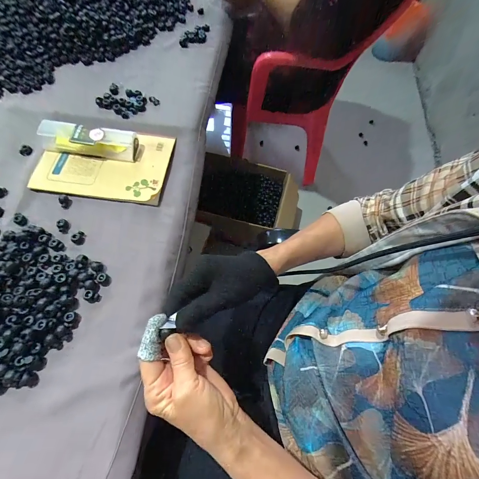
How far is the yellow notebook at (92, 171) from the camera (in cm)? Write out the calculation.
Edges: (41, 157), (167, 172)
Actual span: about 21.2 cm
Span in the image = sqrt((167 - 41)^2 + (172 - 157)^2) = 127 px
Focal length: about 260 px
Depth = focal length * actual span / span in the image = 260 * 21.2 / 127 = 43.4 cm
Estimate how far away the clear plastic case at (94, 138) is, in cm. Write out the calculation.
Edges: (36, 133), (138, 148)
Actual span: about 16.9 cm
Span in the image = sqrt((138 - 36)^2 + (148 - 133)^2) = 103 px
Depth = focal length * actual span / span in the image = 260 * 16.9 / 103 = 42.7 cm
